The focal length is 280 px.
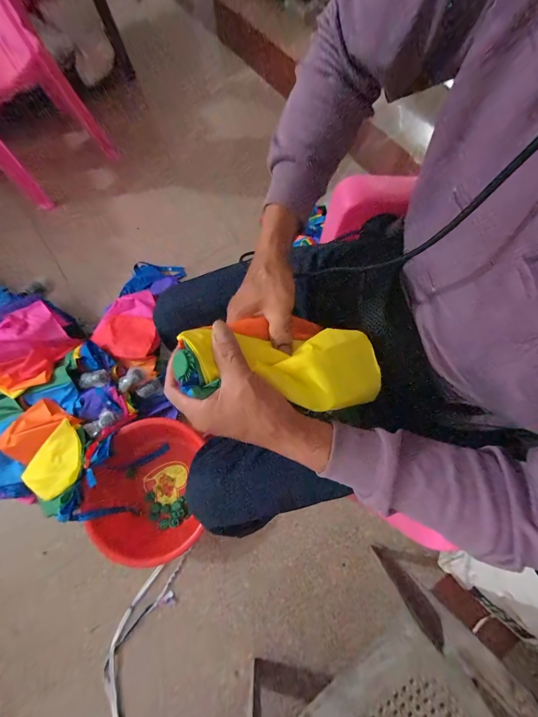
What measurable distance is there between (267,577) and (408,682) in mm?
376

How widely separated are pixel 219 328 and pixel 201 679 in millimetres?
920

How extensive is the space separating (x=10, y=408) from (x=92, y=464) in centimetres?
32.5

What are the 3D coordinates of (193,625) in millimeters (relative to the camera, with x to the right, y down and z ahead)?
(-191, 676, 699)

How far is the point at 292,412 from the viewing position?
10.06 inches

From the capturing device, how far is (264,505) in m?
0.41

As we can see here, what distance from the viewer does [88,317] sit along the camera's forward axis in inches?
47.77

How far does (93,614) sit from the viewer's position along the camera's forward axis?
2.331 feet

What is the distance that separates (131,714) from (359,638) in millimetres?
566

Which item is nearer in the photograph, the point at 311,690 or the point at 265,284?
the point at 265,284

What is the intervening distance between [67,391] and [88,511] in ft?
1.04

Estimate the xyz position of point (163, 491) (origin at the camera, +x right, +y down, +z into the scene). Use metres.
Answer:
(-0.298, 0.377, 0.784)

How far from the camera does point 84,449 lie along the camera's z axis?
2.369 ft

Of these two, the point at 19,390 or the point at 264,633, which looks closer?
the point at 264,633

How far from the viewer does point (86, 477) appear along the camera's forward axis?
70.4cm

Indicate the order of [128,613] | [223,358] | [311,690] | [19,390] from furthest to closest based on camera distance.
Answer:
[19,390]
[128,613]
[311,690]
[223,358]

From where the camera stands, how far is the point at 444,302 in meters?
0.30

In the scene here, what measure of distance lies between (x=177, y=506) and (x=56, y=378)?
486 mm

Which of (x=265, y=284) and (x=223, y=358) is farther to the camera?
(x=265, y=284)

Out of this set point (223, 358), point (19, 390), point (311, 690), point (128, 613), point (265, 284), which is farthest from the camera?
point (19, 390)

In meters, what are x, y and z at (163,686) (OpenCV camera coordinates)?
(-0.254, 0.790, 0.665)

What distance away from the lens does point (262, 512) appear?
0.41 m

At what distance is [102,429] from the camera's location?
2.448ft
